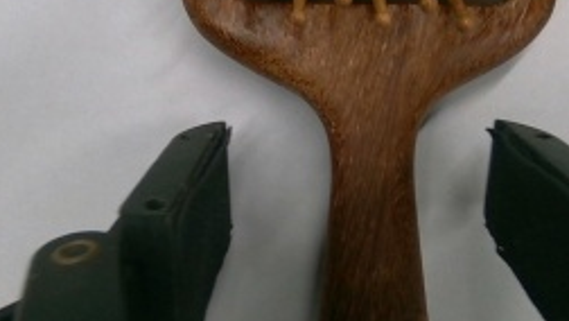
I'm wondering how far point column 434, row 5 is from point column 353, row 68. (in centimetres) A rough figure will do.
2 centimetres.
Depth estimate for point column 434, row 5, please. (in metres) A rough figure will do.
0.09 metres.
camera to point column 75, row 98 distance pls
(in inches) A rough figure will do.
5 inches.
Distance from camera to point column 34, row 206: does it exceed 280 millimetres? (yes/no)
No.
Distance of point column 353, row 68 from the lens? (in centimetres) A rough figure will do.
10 centimetres.
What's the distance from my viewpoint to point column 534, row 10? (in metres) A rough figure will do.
0.09 metres.
